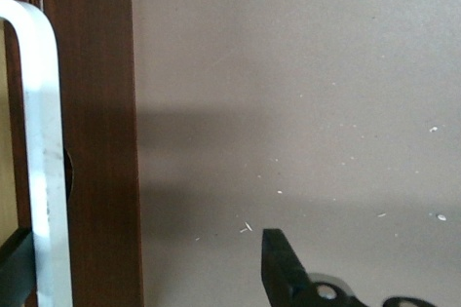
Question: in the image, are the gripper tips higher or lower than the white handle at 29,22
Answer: lower

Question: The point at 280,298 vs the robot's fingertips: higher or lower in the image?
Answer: lower

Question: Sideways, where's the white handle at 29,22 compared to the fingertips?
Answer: left 4.0 centimeters

